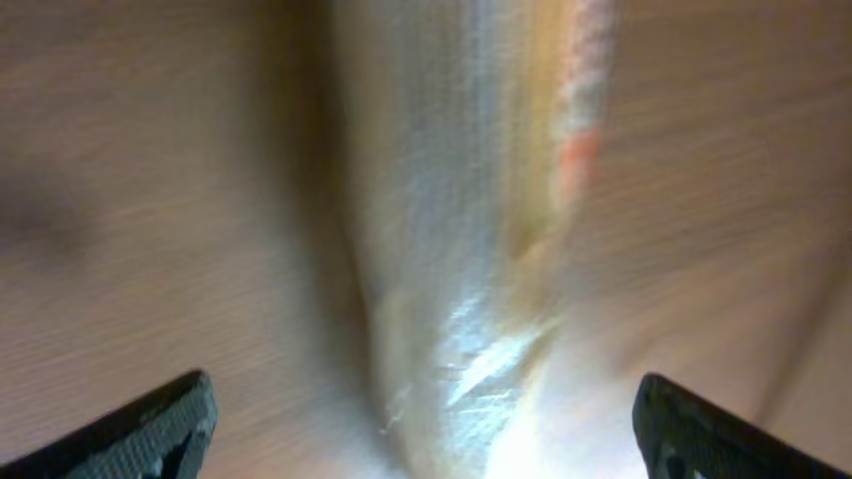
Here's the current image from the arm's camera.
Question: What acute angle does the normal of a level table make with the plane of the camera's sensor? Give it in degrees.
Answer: 52

